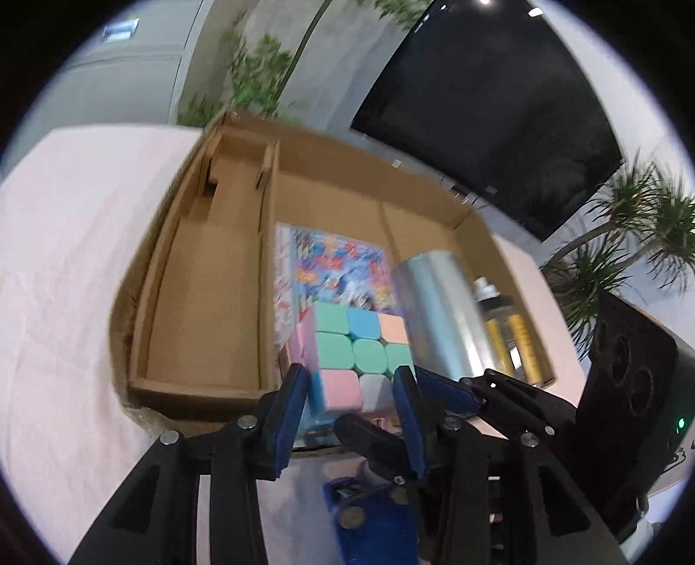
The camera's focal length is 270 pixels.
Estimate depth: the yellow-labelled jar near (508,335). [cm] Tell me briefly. About 26.0 cm.
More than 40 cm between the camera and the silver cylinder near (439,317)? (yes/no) no
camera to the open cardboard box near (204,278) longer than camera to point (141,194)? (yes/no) no
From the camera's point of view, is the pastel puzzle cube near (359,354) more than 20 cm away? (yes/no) no
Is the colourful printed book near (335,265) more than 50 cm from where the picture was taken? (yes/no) no
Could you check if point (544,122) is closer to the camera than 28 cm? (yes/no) no
